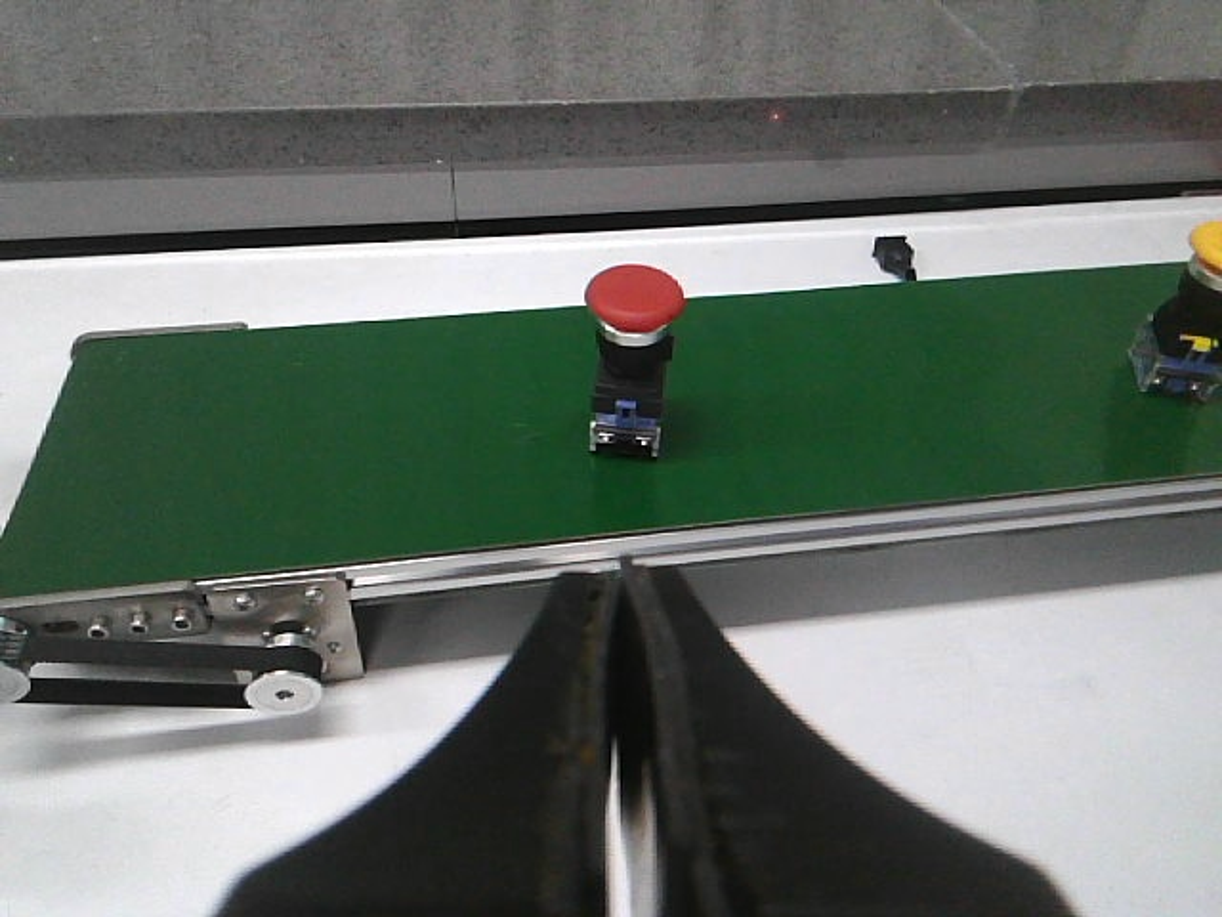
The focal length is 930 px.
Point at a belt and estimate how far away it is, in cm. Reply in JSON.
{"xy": [344, 440], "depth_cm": 39.8}
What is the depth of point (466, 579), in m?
0.365
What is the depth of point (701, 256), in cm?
62.9
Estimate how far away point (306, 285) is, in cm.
58.9
